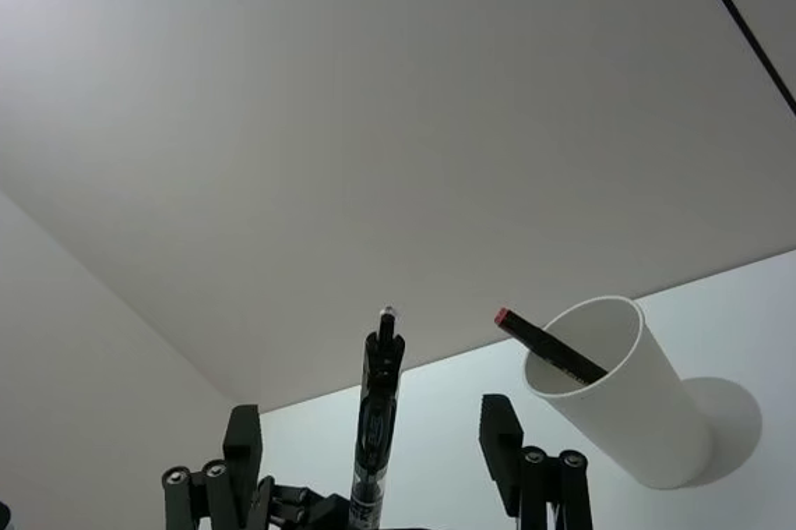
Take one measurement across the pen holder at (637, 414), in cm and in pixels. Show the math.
Real span ≈ 13.5 cm
Edge pixels: (564, 313), (666, 488)
Span in pixels = √((666 − 564)² + (488 − 313)²) = 203 px
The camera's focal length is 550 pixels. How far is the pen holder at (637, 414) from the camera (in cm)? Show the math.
Distance = focal length × real span ÷ span in pixels = 550 × 13.5 ÷ 203 = 36.6 cm
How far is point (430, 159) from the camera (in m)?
0.541
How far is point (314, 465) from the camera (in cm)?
73.9
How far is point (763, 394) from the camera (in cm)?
38.3
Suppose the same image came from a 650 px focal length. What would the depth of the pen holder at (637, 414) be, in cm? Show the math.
Distance = focal length × real span ÷ span in pixels = 650 × 13.5 ÷ 203 = 43.2 cm
